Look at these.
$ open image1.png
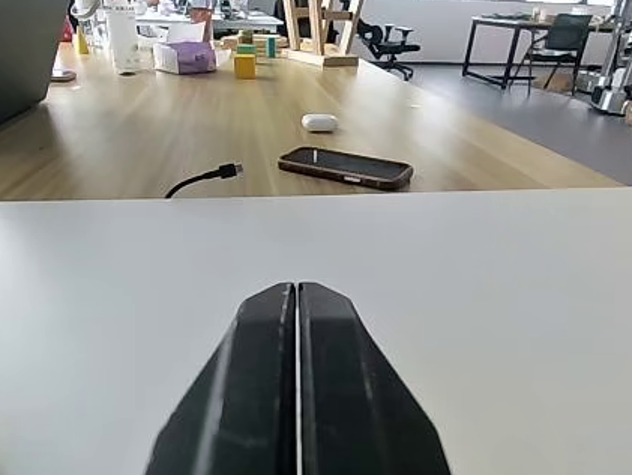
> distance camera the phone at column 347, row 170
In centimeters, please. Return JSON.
{"estimate_cm": 53.2}
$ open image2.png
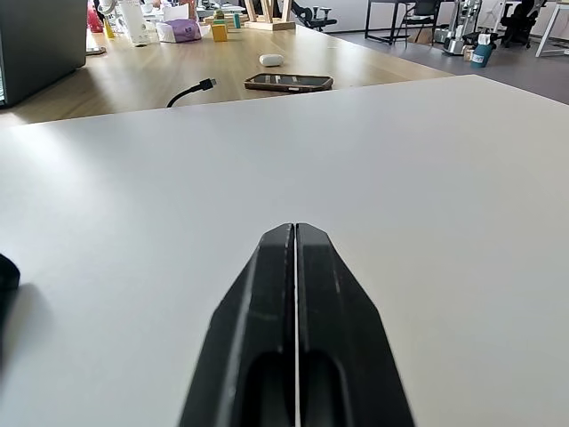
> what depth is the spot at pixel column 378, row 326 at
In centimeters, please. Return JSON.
{"estimate_cm": 6.0}
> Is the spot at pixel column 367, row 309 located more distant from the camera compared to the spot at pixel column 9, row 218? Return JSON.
{"estimate": false}
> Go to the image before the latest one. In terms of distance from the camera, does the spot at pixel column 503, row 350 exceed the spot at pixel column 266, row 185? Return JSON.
{"estimate": false}
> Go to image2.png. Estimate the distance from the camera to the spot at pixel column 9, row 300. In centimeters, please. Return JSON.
{"estimate_cm": 13.4}
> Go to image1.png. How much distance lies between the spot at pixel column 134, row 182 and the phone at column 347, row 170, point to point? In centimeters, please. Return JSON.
{"estimate_cm": 23.3}
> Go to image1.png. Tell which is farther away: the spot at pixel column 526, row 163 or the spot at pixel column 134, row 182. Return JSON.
{"estimate": "spot at pixel column 526, row 163"}
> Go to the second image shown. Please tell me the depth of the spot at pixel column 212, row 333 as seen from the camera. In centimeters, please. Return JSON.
{"estimate_cm": 6.1}
